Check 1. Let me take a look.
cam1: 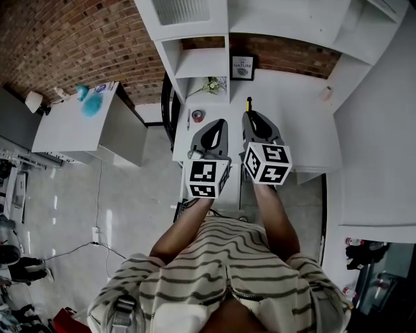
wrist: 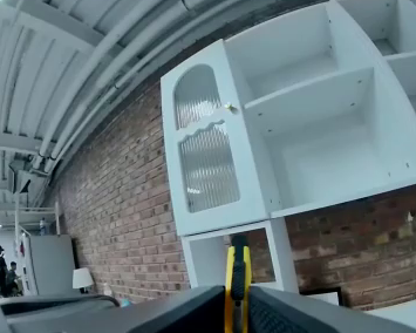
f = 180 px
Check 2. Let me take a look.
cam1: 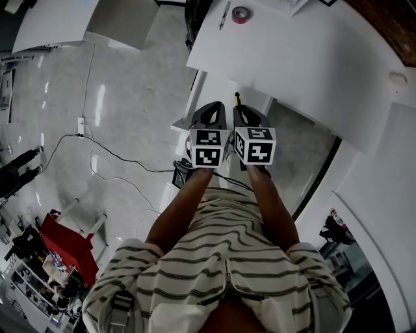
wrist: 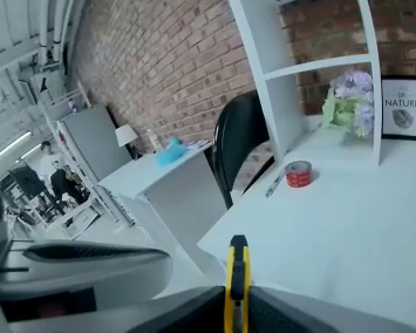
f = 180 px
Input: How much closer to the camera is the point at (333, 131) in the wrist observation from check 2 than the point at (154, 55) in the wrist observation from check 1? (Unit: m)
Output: 0.70
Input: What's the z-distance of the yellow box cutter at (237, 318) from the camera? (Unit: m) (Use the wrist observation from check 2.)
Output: 0.08
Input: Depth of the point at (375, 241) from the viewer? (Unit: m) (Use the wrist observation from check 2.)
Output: 0.17
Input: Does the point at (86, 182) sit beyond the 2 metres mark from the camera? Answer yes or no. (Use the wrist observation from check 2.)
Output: Yes
